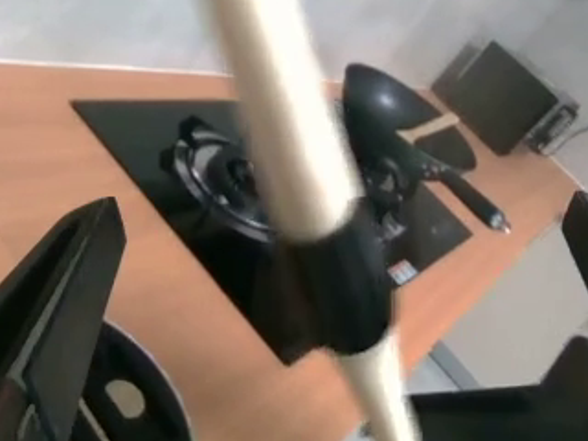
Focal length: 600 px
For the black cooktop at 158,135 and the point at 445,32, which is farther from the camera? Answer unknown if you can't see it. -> The farther one is the point at 445,32.
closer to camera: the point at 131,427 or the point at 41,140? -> The nearer one is the point at 131,427.
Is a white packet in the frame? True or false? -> false
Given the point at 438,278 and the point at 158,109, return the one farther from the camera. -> Farther: the point at 438,278
